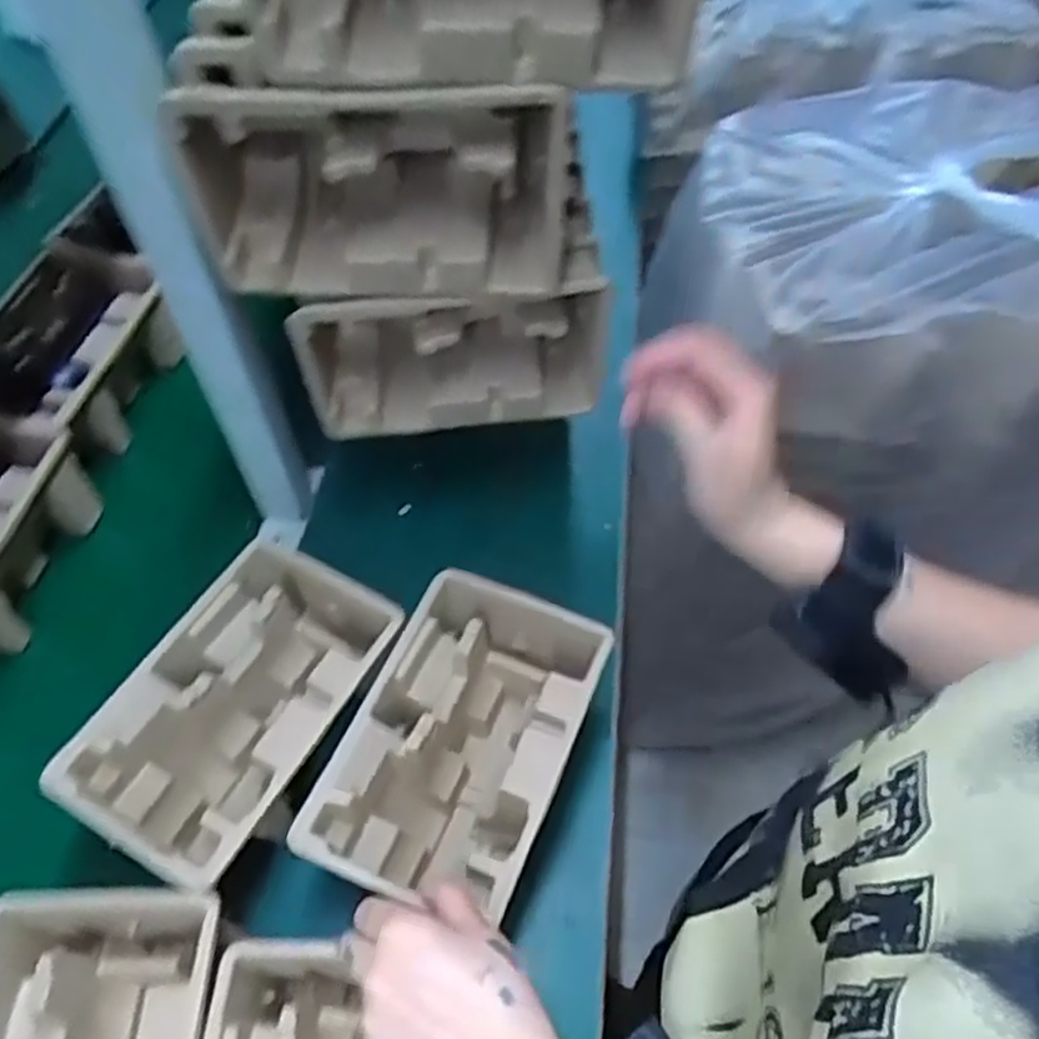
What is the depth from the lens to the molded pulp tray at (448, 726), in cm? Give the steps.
Opposite edges: (517, 589), (389, 897)
Physical size parallel to the image plane: about 24.5 cm
Size in the image = sqrt((517 - 389)^2 + (897 - 589)^2) = 334 px
Focal length: about 810 px
Depth = focal length * physical size / size in the image = 810 * 24.5 / 334 = 59.4 cm
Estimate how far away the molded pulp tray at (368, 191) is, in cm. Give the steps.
Opposite edges: (191, 186), (568, 186)
Physical size parallel to the image plane: about 23.2 cm
Size in the image = 568 - 191 = 377 px
Depth = focal length * physical size / size in the image = 810 * 23.2 / 377 = 49.8 cm
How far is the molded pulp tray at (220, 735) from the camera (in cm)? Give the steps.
Opposite edges: (325, 564), (116, 847)
Physical size parallel to the image plane: about 26.4 cm
Size in the image = sqrt((325 - 116)^2 + (847 - 564)^2) = 352 px
Depth = focal length * physical size / size in the image = 810 * 26.4 / 352 = 60.8 cm
